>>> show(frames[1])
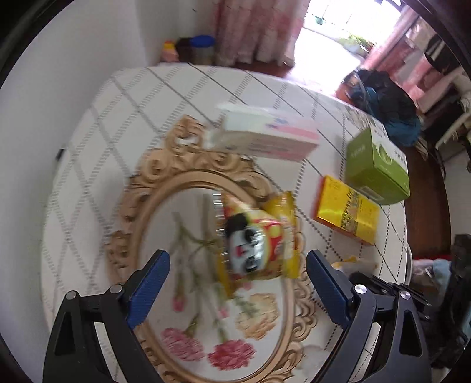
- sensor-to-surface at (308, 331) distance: 5.9 inches
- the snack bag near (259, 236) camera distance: 4.7 inches
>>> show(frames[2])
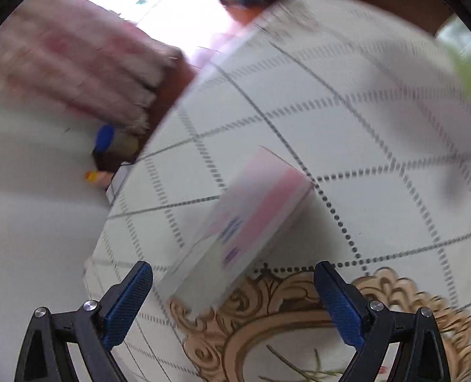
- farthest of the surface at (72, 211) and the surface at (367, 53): The surface at (72, 211)
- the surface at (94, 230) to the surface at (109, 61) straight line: 29.9 inches
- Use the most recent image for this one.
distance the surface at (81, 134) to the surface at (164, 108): 22.3 inches
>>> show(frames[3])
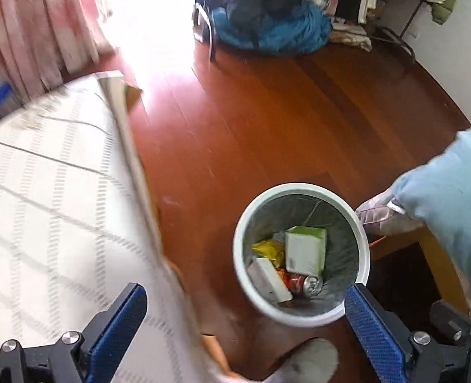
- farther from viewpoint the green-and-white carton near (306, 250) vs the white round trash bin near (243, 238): The green-and-white carton
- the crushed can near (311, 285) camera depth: 19.0 inches
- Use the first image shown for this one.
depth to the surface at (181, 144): 7.3 inches
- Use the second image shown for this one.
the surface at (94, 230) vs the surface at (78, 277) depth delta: 7.7 inches
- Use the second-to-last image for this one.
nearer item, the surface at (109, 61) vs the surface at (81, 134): The surface at (109, 61)
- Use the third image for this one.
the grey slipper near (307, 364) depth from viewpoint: 18.3 inches
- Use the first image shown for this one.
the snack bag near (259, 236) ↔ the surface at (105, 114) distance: 10.1 inches
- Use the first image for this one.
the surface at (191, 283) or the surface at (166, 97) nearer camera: The surface at (191, 283)
